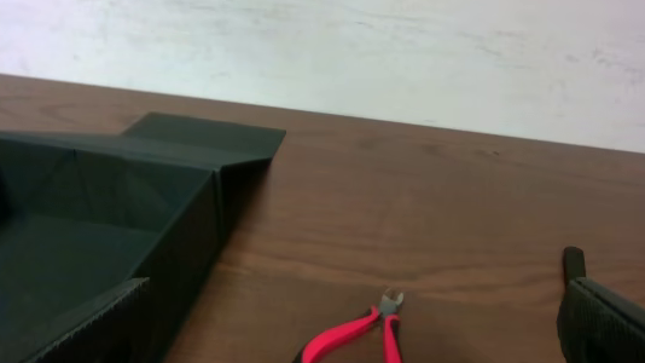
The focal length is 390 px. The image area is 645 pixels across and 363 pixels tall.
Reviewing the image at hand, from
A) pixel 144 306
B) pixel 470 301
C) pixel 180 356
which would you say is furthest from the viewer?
pixel 470 301

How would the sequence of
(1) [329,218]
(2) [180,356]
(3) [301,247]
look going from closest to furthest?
(2) [180,356] → (3) [301,247] → (1) [329,218]

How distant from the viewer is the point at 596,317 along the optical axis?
0.256ft

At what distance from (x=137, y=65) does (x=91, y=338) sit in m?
0.609

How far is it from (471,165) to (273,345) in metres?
0.352

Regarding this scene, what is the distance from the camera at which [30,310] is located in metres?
0.285

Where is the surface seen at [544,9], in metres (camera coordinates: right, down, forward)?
(0.275, -0.214, 0.464)

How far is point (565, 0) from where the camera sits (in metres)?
0.455

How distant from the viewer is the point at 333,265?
1.125 ft

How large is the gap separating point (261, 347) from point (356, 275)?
0.327 ft

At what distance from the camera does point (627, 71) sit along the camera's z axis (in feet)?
1.598

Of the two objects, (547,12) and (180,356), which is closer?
(180,356)

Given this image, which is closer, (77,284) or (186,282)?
(186,282)

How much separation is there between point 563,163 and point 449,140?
0.517ft

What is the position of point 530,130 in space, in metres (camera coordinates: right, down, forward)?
(0.301, -0.074, 0.548)

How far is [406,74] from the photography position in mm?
535

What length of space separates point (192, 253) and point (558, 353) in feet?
0.908

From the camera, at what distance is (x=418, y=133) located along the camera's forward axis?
0.573m

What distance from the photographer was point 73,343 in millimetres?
70

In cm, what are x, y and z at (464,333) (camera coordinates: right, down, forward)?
(10.7, 11.4, 29.2)

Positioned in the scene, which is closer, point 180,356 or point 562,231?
point 180,356

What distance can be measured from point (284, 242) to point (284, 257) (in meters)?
0.018

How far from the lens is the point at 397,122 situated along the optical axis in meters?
0.593
